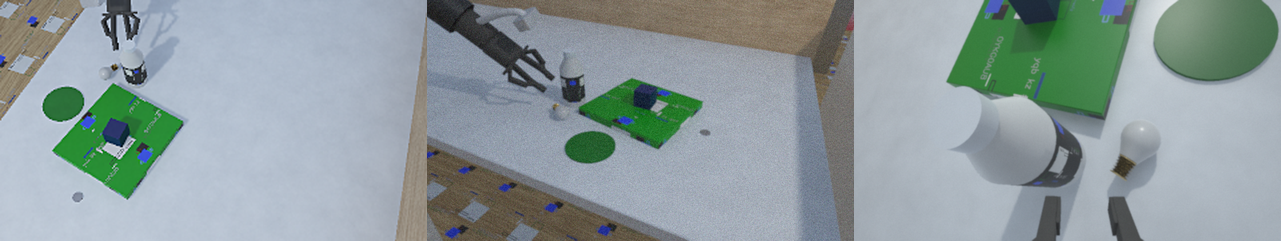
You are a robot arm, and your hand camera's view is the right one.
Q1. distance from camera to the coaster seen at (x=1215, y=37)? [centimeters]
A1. Looks like 20.5 cm.

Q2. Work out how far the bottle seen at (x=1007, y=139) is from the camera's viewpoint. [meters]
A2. Roughly 0.110 m from the viewpoint.

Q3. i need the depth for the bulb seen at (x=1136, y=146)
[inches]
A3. Estimated at 6.8 in.

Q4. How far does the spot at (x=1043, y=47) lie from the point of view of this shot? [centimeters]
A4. Approximately 24.7 cm.

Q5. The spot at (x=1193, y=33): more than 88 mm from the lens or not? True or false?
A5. True

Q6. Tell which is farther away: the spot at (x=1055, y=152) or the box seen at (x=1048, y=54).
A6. the box seen at (x=1048, y=54)

